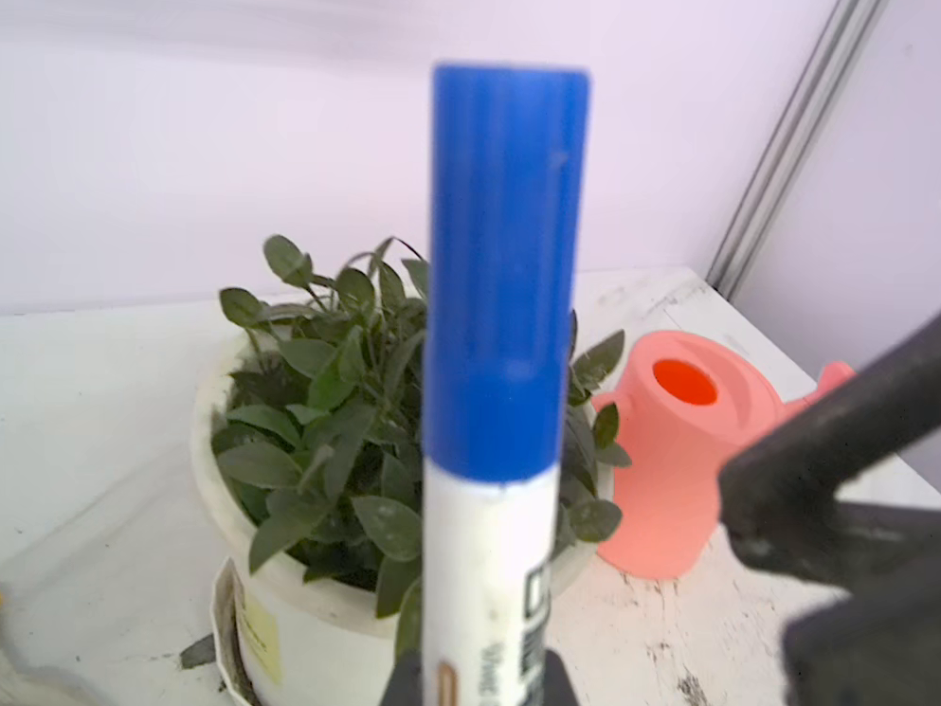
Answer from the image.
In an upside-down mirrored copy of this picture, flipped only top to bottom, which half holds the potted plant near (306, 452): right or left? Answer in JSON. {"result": "left"}
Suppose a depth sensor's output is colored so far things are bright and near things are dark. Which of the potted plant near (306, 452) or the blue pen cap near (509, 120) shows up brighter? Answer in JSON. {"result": "the potted plant"}
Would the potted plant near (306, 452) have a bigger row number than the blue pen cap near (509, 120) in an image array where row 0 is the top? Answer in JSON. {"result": "yes"}
